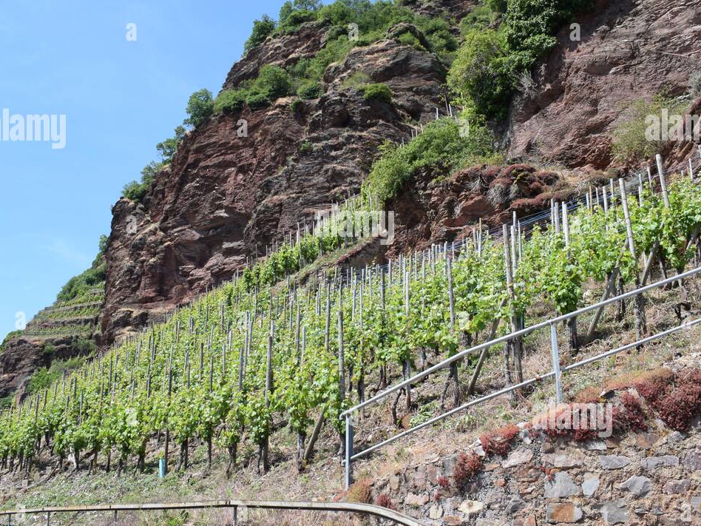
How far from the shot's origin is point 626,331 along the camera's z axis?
982cm

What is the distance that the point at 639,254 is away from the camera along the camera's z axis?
1119 cm

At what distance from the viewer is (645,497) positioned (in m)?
5.68

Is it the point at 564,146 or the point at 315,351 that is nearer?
the point at 315,351

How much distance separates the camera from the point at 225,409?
551 inches

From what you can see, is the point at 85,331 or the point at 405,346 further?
the point at 85,331

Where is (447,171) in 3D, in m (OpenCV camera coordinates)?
(4.03, -3.81, 25.64)

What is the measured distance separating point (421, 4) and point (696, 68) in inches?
1580

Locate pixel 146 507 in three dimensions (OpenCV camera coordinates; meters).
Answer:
(-2.76, 3.30, 8.43)

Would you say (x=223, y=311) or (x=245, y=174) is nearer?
(x=223, y=311)

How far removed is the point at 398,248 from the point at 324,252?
6.53m

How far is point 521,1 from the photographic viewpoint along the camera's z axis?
27.1 m

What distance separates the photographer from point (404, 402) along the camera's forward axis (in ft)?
37.2

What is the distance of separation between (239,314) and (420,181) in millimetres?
9588

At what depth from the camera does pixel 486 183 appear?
71.1ft

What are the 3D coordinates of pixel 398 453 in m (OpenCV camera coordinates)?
(0.64, 2.55, 8.33)

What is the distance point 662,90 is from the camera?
21.7 meters

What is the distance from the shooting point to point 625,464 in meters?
5.94

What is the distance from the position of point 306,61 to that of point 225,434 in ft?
144

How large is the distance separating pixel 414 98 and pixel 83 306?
148 feet

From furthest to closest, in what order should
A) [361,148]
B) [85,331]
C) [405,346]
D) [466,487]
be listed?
1. [85,331]
2. [361,148]
3. [405,346]
4. [466,487]

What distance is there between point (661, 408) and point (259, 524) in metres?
5.08

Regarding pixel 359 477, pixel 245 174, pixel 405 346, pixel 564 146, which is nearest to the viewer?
pixel 359 477
